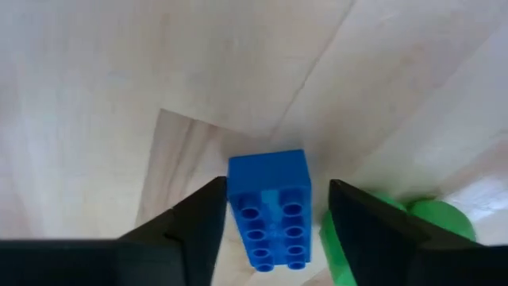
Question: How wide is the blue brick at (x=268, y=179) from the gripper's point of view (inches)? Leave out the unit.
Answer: 1

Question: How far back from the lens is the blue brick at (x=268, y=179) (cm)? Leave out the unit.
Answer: 10

